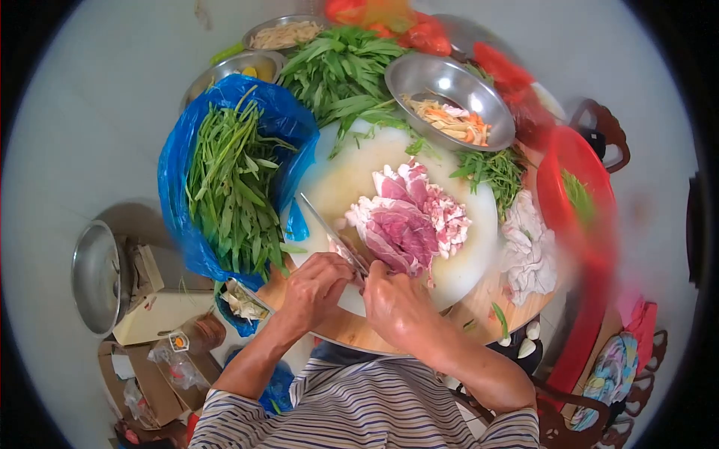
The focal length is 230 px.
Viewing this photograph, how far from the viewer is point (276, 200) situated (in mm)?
406

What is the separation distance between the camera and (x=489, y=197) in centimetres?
41.8

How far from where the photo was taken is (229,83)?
11.53 inches

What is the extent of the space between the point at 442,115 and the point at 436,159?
0.372 ft

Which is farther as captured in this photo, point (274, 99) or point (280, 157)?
point (280, 157)

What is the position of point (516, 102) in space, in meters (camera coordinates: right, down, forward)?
(0.462, -0.356, 0.448)

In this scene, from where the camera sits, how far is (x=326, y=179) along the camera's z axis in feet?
1.373

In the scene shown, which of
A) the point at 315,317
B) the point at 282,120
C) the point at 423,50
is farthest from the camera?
the point at 423,50

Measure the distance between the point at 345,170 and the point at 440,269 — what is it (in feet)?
0.822

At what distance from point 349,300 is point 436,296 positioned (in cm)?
14.7

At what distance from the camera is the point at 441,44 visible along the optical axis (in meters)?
0.529

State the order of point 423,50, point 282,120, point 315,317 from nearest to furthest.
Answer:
point 315,317 < point 282,120 < point 423,50

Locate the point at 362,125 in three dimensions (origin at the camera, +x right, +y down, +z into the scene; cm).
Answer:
(2.3, -21.3, 44.0)

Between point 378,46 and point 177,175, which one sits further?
point 378,46

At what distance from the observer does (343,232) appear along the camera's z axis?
39.0 cm

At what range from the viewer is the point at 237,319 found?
2.688 ft

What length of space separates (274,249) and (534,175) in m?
0.680

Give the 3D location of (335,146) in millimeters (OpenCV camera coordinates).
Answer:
(-32, -160, 424)

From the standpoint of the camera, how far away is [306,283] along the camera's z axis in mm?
301

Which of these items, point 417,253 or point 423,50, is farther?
point 423,50

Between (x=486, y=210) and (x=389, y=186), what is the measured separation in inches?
8.51

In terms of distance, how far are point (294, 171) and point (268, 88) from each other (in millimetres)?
162

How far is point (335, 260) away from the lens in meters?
0.327
